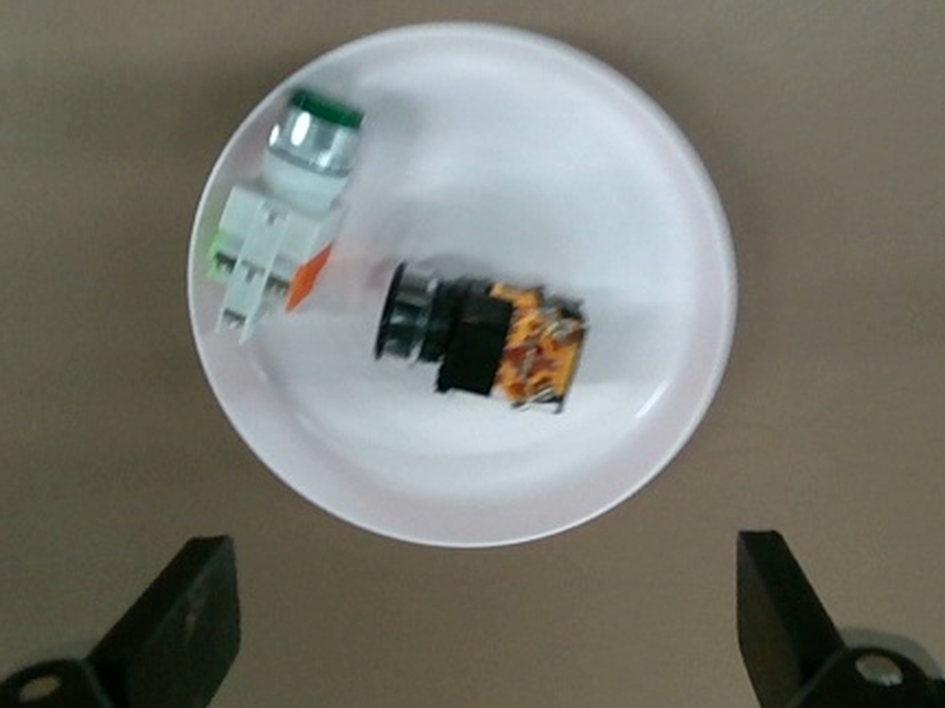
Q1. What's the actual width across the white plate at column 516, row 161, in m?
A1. 0.18 metres.

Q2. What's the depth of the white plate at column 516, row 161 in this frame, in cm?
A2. 29 centimetres.

